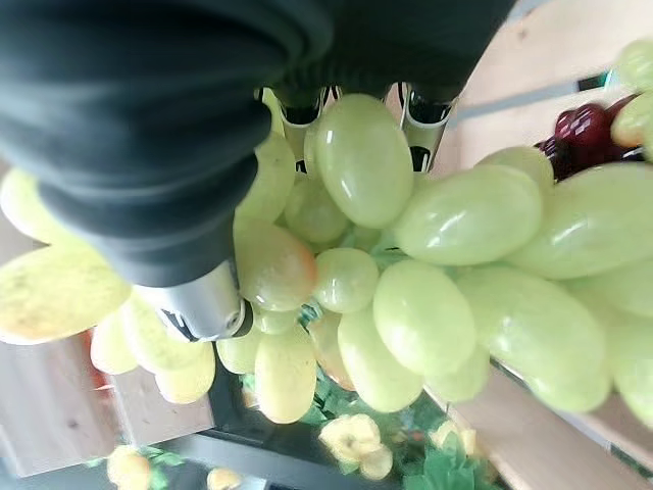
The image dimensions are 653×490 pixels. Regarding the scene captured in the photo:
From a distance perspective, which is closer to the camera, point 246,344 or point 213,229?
point 213,229

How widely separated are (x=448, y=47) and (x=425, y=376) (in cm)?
8.0

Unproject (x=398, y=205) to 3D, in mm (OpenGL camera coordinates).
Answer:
(23, 14, -84)

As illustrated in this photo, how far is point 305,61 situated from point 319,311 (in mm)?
76

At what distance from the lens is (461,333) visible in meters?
0.08

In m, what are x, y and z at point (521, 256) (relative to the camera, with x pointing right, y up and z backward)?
(0.053, 0.001, -0.081)

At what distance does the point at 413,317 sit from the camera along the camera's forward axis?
0.262ft

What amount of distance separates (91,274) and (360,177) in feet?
0.24

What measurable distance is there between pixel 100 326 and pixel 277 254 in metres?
0.07

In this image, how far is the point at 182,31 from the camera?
4.0 cm

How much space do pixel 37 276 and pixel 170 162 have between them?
2.36 inches

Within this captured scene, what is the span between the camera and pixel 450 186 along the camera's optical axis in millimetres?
78

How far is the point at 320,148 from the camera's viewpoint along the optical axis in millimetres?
83

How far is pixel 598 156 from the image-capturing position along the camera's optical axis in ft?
0.51

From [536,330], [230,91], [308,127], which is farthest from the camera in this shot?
[308,127]

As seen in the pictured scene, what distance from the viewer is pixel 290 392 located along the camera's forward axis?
11.5cm

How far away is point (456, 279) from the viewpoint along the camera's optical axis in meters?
0.09

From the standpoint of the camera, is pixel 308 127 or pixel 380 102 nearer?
pixel 380 102

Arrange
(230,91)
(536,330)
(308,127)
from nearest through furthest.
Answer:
(230,91), (536,330), (308,127)

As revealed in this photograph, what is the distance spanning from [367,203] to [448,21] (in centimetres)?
3.9

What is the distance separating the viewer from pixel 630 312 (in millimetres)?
78

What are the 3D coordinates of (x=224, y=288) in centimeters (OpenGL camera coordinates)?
(-2.0, -0.6, -7.4)

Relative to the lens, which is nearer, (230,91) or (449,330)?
(230,91)
